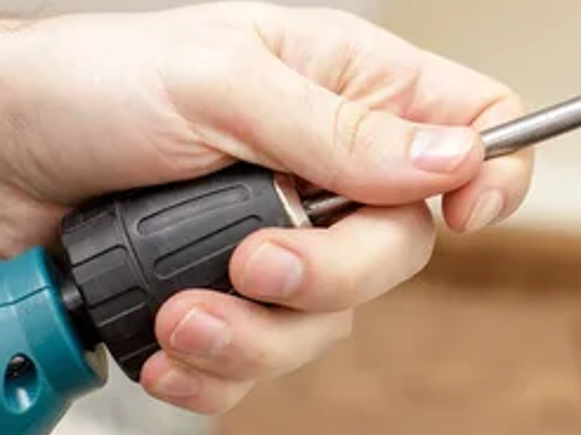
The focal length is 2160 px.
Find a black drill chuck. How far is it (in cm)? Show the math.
Pixel: (161, 251)
Opposite edges: (67, 308), (286, 176)
Size in pixels = sqrt((286 - 67)**2 + (308 - 176)**2) = 256 px
Physical size ~ 5.8 cm
Depth = focal length * physical size / size in pixels = 2160 * 5.8 / 256 = 48.9 cm
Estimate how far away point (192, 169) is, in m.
0.512
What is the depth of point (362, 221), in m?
0.514
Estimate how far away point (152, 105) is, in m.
0.514
